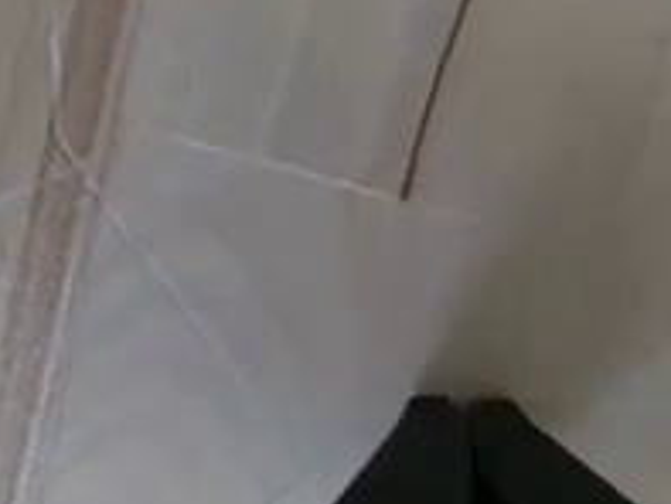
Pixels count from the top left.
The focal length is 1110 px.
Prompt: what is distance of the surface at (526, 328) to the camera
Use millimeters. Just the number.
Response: 93

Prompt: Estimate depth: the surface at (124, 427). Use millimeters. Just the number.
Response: 94

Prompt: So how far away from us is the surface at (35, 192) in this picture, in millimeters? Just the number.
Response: 90

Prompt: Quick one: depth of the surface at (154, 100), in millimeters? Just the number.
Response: 86

